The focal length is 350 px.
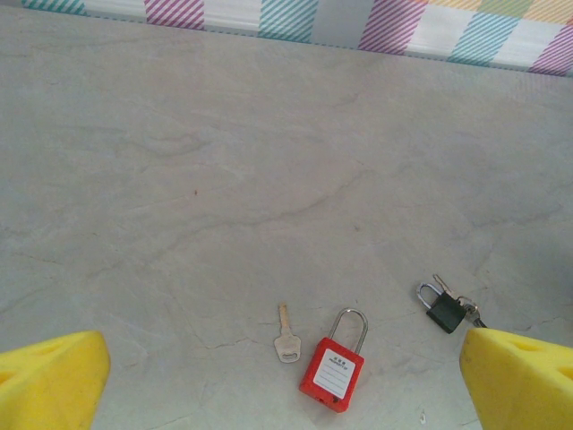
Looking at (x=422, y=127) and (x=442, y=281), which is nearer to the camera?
(x=442, y=281)

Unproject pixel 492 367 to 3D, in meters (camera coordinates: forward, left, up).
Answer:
(0.081, -0.049, -0.035)

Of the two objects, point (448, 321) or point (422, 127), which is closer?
point (448, 321)

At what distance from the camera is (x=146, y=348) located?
0.947 feet

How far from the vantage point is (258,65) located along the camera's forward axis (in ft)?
1.71

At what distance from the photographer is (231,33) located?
57.1 centimetres

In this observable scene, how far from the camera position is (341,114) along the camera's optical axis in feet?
1.62

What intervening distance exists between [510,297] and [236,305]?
0.964 ft

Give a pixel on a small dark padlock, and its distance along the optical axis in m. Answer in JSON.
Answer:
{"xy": [445, 311], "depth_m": 0.341}

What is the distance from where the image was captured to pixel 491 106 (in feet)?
1.87

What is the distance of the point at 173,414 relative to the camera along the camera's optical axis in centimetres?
26.7

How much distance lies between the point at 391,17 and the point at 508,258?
41.8cm

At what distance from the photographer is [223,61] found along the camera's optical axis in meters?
0.51

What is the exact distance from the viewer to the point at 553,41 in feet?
2.07

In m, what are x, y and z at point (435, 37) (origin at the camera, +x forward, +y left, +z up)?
(0.604, -0.267, 0.310)

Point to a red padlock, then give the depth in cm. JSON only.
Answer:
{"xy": [333, 374], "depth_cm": 28.4}

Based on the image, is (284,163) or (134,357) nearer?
(134,357)

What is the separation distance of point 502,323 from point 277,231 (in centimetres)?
25.1

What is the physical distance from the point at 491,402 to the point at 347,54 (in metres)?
0.59

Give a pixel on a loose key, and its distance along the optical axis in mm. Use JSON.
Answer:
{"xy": [286, 340], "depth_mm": 311}
